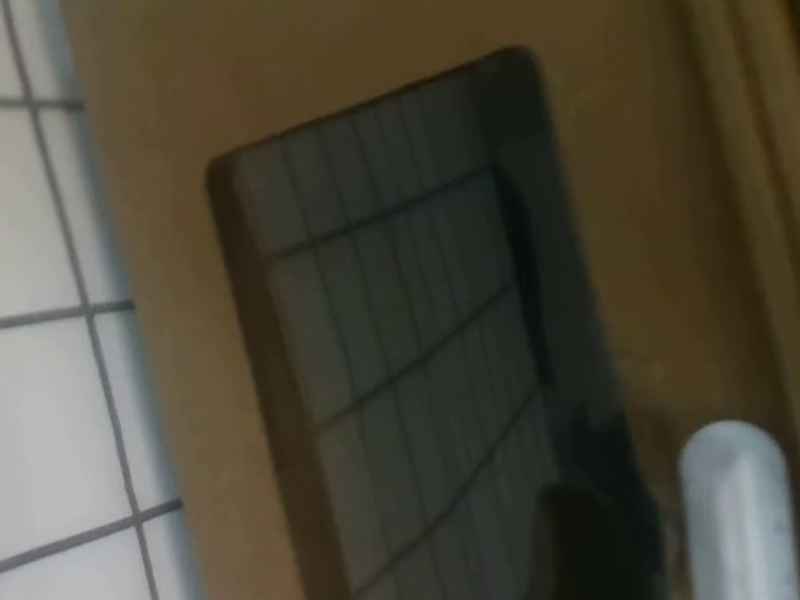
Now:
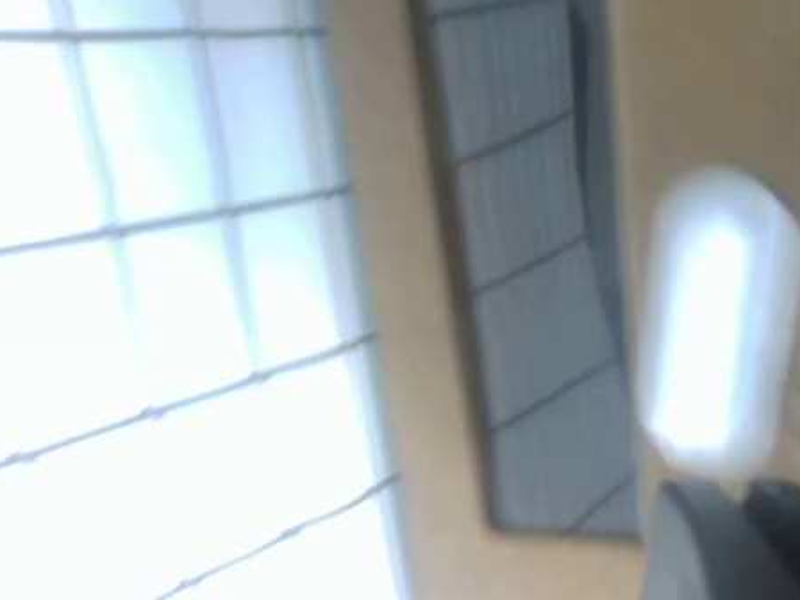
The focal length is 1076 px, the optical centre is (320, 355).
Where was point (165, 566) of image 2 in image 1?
out of view
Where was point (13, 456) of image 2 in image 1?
out of view
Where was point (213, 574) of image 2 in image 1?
out of view
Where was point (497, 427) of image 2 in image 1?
out of view
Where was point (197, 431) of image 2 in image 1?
out of view
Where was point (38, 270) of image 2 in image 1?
out of view
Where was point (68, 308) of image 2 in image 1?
out of view
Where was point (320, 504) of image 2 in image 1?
out of view
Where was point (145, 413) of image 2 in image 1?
out of view
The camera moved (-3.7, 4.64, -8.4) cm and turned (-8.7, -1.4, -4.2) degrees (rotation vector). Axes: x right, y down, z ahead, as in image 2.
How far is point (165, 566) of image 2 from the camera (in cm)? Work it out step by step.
Match in image 1: out of view, so can't triangulate
Depth by eye ≈ 27.9 cm
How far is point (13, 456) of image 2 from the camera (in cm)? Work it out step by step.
Match in image 1: out of view, so can't triangulate
Depth by eye ≈ 24.7 cm
